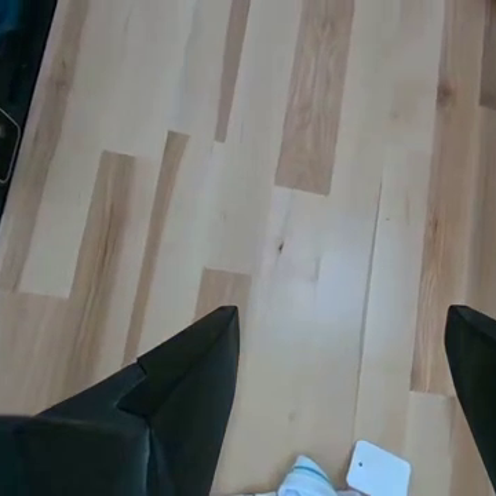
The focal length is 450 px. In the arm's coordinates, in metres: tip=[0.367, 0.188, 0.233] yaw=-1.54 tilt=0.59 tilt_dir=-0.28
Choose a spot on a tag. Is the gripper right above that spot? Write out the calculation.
Tag: pixel (369, 473)
Going straight down, the gripper lands at: (247, 334)
Error right in the picture ~ 0.099 m
Error up in the picture ~ -0.106 m
Picture right, in the arm's axes = (cos(yaw), sin(yaw)) = (cos(-1.54), sin(-1.54)) = (0.031, -1.000)
Picture up, in the arm's axes = (-sin(yaw), cos(yaw)) = (1.000, 0.031)
Move = error right * picture right + error up * picture up = 0.099 * (0.031, -1.000) + (-0.106) * (1.000, 0.031) = (-0.103, -0.102) m
New position = tip + move = (0.367, 0.188) + (-0.103, -0.102) = (0.264, 0.086) m
Length of the move = sqrt((-0.103)**2 + (-0.102)**2) = 0.145 m
Lined up (within 0.02 m)? 0.145 >= 0.02, so no
